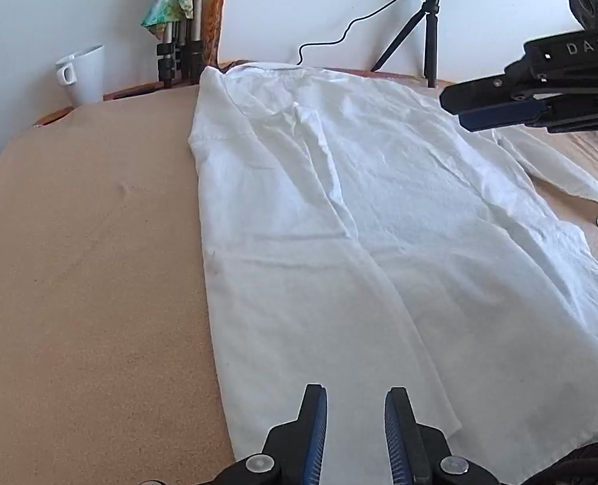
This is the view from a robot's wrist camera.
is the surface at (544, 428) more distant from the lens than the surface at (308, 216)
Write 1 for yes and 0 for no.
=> 0
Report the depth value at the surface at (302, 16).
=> 22.2 in
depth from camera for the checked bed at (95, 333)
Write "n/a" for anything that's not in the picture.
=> n/a
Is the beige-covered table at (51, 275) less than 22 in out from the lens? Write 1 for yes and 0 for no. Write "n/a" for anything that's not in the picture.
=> 1
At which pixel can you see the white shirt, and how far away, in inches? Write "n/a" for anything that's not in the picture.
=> (374, 246), 9.6 in
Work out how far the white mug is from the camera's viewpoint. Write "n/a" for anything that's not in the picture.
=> 17.6 in
